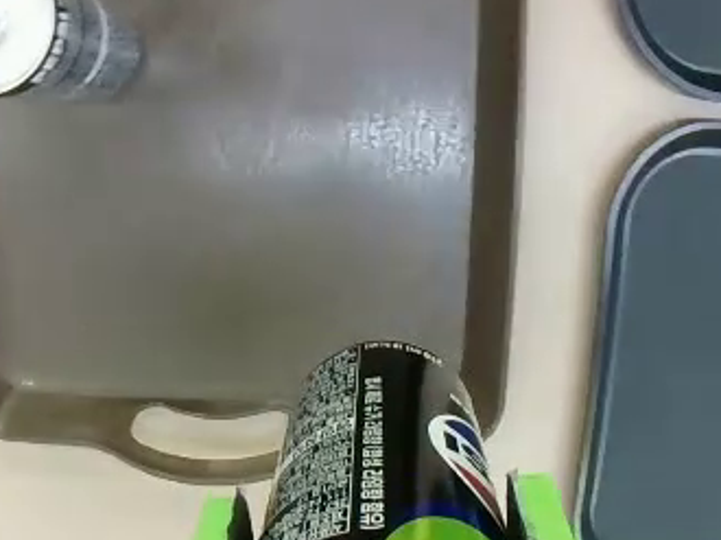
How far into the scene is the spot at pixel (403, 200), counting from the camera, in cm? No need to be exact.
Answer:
38
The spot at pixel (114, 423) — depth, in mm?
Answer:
387
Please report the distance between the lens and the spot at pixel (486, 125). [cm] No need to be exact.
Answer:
37
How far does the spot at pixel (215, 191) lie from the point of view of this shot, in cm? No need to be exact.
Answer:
38
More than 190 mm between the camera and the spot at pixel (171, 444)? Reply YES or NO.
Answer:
YES
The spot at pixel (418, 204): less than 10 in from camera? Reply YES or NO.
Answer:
NO
